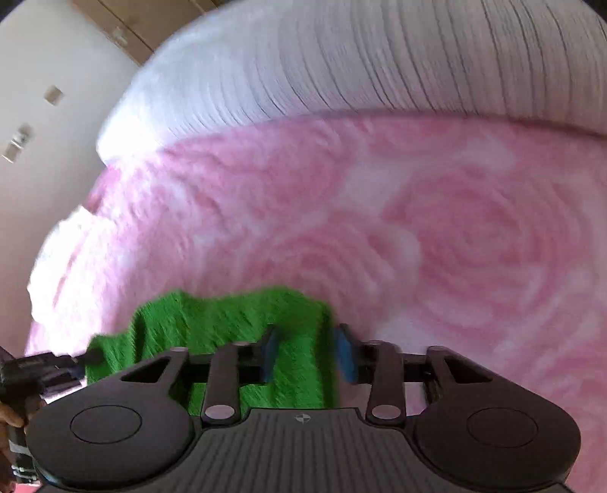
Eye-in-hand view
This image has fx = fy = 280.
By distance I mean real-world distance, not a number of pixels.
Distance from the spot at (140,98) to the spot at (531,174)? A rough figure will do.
0.62 m

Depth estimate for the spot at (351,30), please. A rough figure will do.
0.16 m

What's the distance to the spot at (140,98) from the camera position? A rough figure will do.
0.43 m

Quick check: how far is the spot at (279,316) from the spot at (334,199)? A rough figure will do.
0.10 m

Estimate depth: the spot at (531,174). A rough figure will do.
0.13 m

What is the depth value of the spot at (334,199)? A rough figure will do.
0.20 m

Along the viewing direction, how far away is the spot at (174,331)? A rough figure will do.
0.19 m

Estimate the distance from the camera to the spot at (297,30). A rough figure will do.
0.19 m

